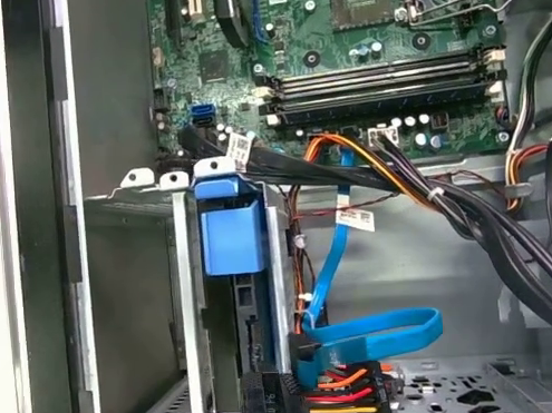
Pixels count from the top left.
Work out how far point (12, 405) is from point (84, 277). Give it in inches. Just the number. 10.7
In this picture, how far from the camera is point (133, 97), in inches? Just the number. 11.4
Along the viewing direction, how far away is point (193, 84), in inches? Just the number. 13.1
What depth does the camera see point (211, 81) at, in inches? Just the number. 13.1
